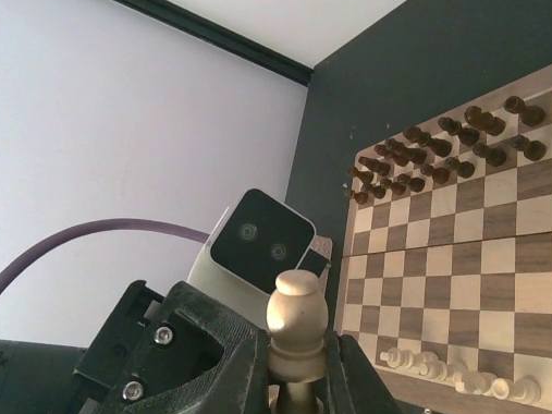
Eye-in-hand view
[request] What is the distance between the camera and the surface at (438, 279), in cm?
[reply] around 38.5 cm
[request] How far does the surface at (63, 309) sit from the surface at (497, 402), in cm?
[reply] around 64.0 cm
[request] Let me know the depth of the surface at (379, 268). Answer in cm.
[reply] around 46.4 cm
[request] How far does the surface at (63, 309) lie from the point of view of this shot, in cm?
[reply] around 69.4 cm
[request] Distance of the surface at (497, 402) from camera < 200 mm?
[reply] no
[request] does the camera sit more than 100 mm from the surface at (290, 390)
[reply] no
